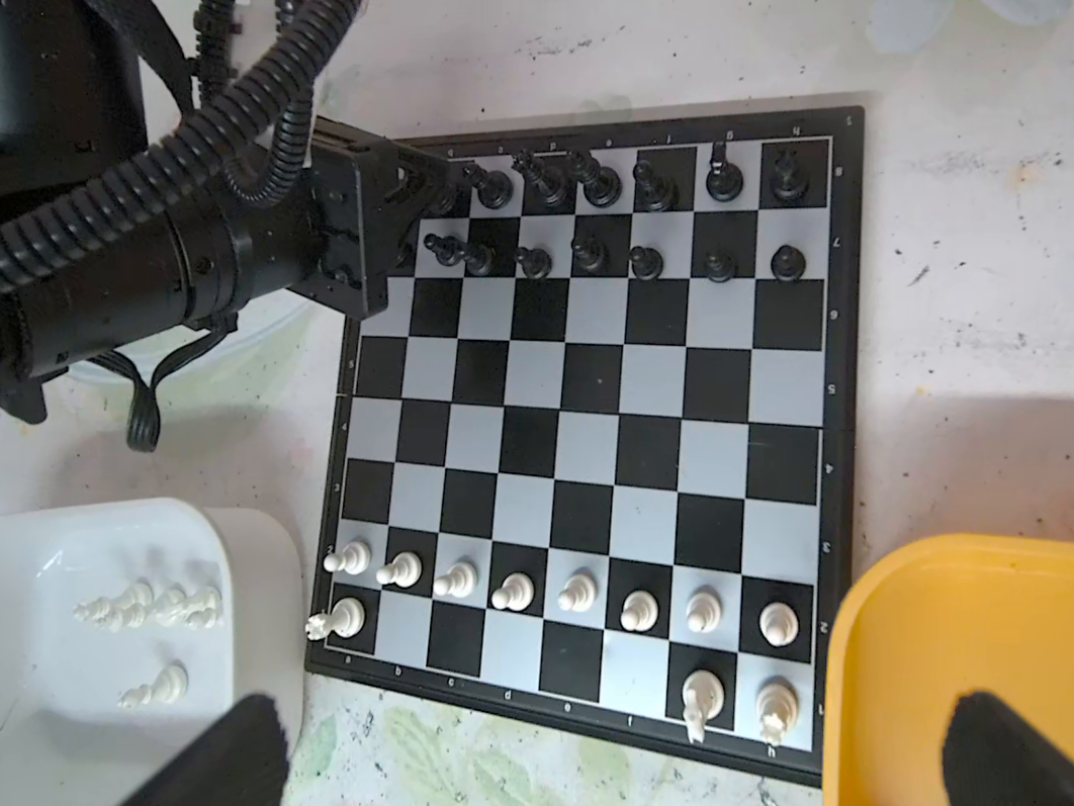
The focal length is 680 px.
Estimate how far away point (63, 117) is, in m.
0.178
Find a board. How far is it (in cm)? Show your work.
Position in the image: (604, 424)
Opposite edges: (340, 386), (851, 448)
Apparent span = √((851 − 340)² + (448 − 386)²) = 515 px
Real span ≈ 27.7 cm
Distance = focal length × real span / apparent span = 680 × 27.7 / 515 = 36.6 cm
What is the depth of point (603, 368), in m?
0.344
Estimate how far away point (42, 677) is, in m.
0.453
